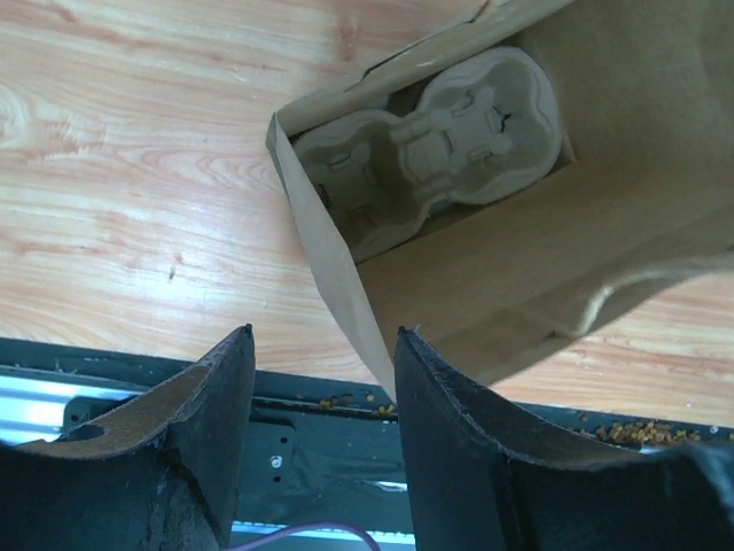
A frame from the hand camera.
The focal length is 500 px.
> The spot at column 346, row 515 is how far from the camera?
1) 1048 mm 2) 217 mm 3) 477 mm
3) 477 mm
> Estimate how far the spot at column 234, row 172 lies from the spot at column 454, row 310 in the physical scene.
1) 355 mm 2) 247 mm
2) 247 mm
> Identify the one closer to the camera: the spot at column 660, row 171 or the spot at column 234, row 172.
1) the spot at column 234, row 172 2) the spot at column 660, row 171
2) the spot at column 660, row 171
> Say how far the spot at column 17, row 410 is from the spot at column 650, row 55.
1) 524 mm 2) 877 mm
1) 524 mm
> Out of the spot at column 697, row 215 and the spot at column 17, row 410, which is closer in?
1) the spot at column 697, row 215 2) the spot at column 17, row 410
1) the spot at column 697, row 215
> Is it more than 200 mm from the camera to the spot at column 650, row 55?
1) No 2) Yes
2) Yes
